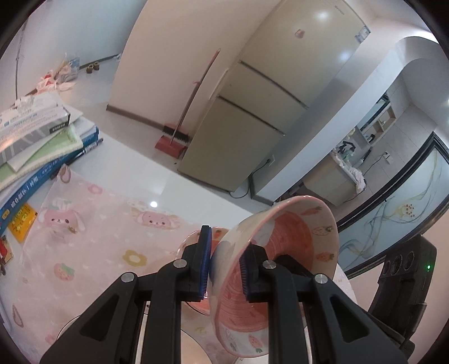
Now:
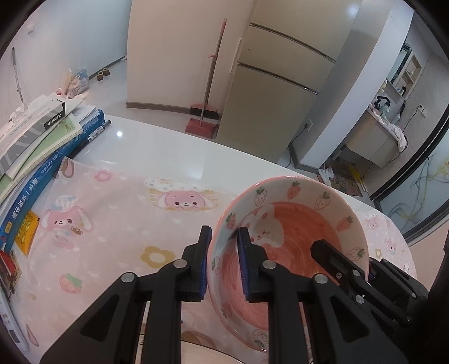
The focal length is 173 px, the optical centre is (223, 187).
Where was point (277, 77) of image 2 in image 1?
[250, 114]
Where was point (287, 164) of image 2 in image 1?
[243, 194]
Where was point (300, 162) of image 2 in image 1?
[257, 193]
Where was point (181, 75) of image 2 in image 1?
[163, 92]
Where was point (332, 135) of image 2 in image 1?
[291, 172]
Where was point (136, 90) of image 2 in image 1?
[119, 96]
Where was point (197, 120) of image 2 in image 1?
[168, 139]
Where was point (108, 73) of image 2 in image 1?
[98, 68]
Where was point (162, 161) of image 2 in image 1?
[142, 187]
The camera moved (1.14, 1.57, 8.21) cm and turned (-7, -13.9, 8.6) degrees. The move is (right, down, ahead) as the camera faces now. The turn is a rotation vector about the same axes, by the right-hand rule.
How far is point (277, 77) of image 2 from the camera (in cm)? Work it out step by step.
In image 1: (250, 114)
Lens distortion: too large to triangulate
Estimated depth ~ 76.9 cm
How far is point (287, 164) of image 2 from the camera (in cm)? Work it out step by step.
In image 1: (243, 194)
Lens distortion: small
Without the rotation = (243, 194) rotated by (7, 13.9, -8.6) degrees = (287, 166)
Parallax in y = 166 - 164 = 2 px, too small to triangulate
Estimated depth ~ 143.3 cm
